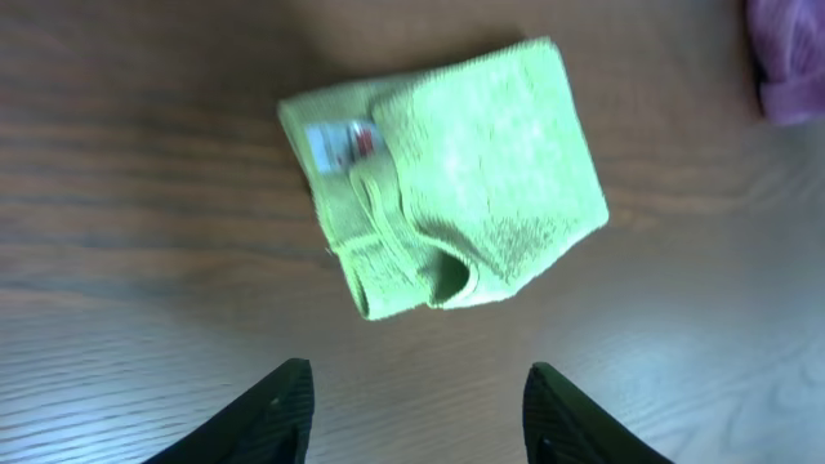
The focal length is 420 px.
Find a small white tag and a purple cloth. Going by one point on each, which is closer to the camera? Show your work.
Small white tag: at (344, 142), depth ≈ 18.0 cm
Purple cloth: at (786, 21), depth ≈ 40.5 cm
Compare the depths: 18.0 < 40.5
Answer: small white tag
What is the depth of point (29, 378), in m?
0.150
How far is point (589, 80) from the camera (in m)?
0.303
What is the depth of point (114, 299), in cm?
16.2
